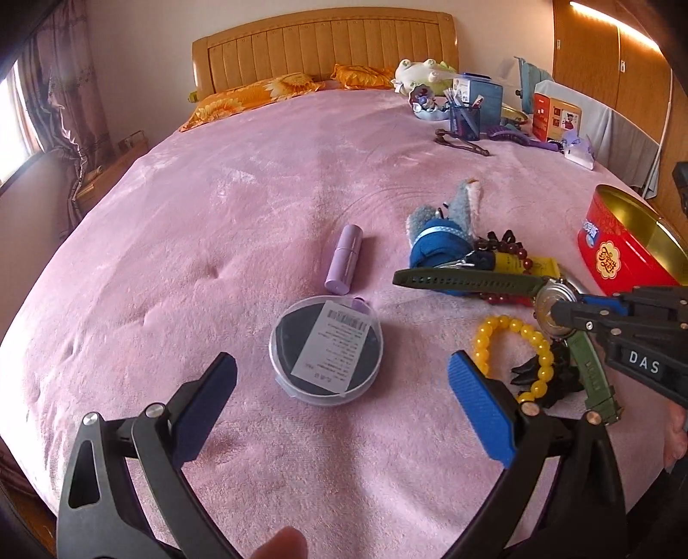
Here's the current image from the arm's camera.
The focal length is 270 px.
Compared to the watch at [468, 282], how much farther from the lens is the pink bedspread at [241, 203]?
7.6 in.
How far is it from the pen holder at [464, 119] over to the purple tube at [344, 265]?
22.6 in.
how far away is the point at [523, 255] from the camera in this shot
7.3 in.
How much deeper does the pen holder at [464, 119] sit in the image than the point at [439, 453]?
15.4 in.
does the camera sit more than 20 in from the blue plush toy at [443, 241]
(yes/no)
No.
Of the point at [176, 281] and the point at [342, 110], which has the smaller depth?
The point at [176, 281].
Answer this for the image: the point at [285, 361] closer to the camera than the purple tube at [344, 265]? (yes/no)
Yes.
